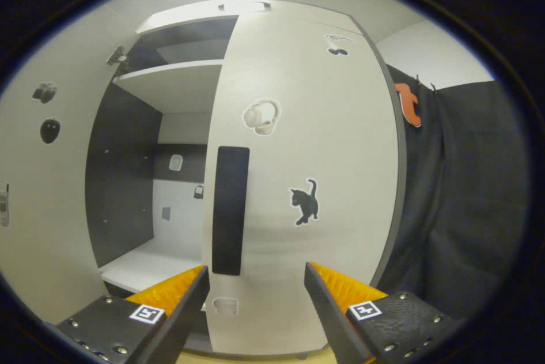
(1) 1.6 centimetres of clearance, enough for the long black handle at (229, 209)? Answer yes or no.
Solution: No
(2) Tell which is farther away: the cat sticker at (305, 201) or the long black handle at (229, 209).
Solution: cat sticker
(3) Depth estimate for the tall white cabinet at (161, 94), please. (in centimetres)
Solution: 34.3
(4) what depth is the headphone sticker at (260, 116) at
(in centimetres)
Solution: 19.1
